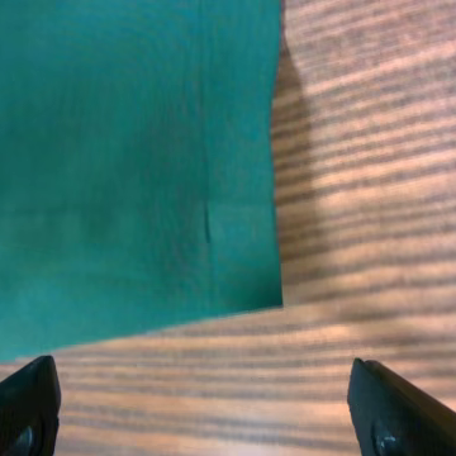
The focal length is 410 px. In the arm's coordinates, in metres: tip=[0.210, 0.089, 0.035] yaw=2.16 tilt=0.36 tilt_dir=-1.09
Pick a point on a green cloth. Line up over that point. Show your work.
Green cloth: at (44, 179)
Where the gripper would land: (266, 280)
Offset right in the picture ≈ -0.085 m
Offset up in the picture ≈ 0.027 m
Picture right, in the arm's axes = (cos(yaw), sin(yaw)) = (cos(2.16), sin(2.16)) = (-0.556, 0.831)
Picture up, in the arm's axes = (-sin(yaw), cos(yaw)) = (-0.831, -0.556)
Move = offset right × picture right + offset up × picture up = -0.085 × (-0.556, 0.831) + 0.027 × (-0.831, -0.556) = (0.025, -0.086) m
New position = tip + move = (0.210, 0.089) + (0.025, -0.086) = (0.235, 0.003) m
Length of the move = √(0.025² + (-0.086)²) = 0.090 m
Lined up before the move (within 0.02 m)? 0.090 ≥ 0.02, so no
